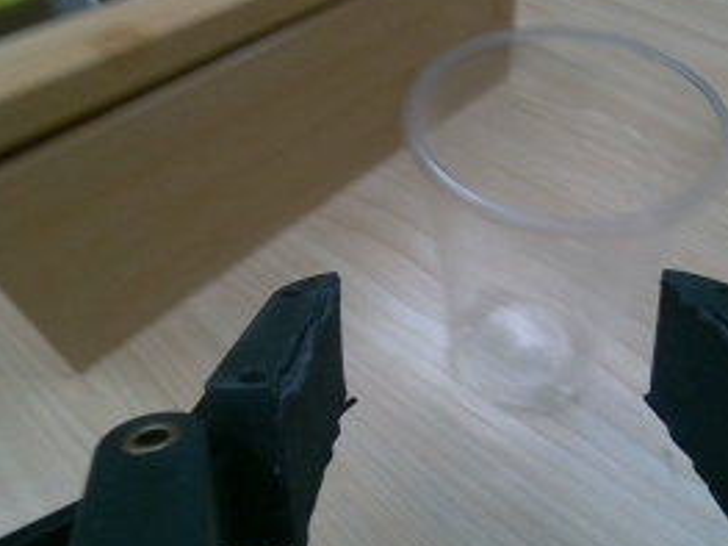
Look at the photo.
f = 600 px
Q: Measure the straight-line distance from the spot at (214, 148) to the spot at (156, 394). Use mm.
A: Approximately 79mm
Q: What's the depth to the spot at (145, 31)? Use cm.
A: Approximately 16.5cm
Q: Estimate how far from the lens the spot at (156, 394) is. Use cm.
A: Approximately 19.9cm
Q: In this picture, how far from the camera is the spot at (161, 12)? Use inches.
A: Approximately 6.7in
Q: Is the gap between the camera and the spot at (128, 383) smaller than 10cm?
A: No
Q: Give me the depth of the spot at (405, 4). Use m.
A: Approximately 0.218m
